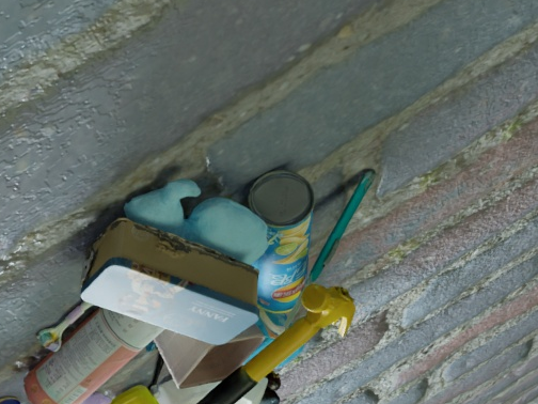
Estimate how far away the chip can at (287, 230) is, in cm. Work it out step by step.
Edges: (283, 169), (267, 309)
Actual size across the line of sight ≈ 15.9 cm
Size in the image = √((283 - 267)² + (309 - 169)²) = 141 px
Focal length ≈ 980 px
Depth = focal length × actual size / size in the image = 980 × 15.9 / 141 = 110.5 cm
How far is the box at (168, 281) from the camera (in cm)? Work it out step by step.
Edges: (88, 259), (258, 316)
Actual size across the line of sight ≈ 17.8 cm
Size in the image = √((258 - 88)² + (316 - 259)²) = 179 px
Depth = focal length × actual size / size in the image = 980 × 17.8 / 179 = 97.5 cm
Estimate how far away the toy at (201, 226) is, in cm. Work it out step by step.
Edges: (130, 199), (266, 250)
Actual size across the line of sight ≈ 14.7 cm
Size in the image = √((266 - 130)² + (250 - 199)²) = 145 px
Depth = focal length × actual size / size in the image = 980 × 14.7 / 145 = 99.4 cm
